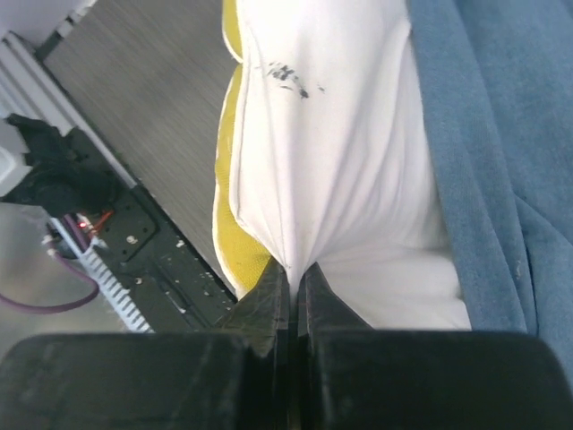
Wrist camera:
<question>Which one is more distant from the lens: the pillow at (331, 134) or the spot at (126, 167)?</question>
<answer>spot at (126, 167)</answer>
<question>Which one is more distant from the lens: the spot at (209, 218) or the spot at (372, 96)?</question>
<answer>spot at (209, 218)</answer>
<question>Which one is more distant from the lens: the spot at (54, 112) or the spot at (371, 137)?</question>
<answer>spot at (54, 112)</answer>
